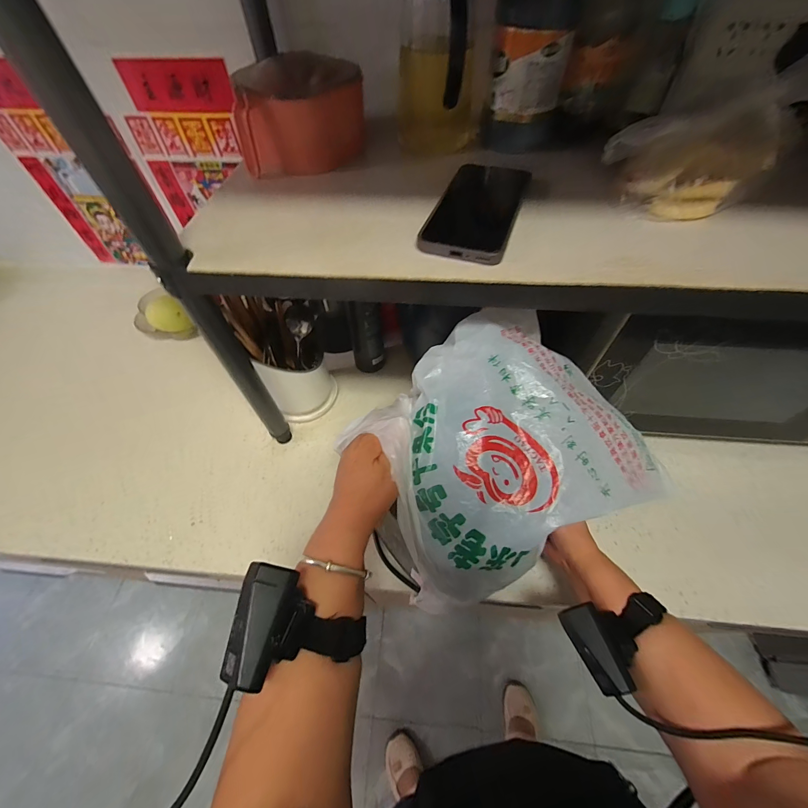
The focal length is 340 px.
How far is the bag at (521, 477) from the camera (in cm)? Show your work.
Edges: (416, 601), (654, 459)
Physical span: about 26.7 cm
Span in the image = sqrt((654 - 416)^2 + (601 - 459)^2) = 277 px
Distance = focal length * physical span / span in the image = 340 * 26.7 / 277 = 32.8 cm
